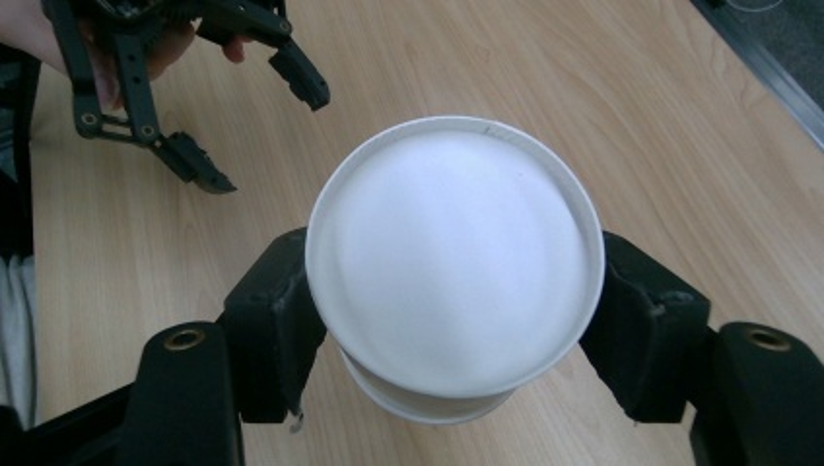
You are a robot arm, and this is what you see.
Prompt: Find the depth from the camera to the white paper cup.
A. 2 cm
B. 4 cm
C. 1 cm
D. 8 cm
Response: D

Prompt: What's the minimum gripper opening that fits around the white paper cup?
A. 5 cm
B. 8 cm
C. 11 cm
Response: A

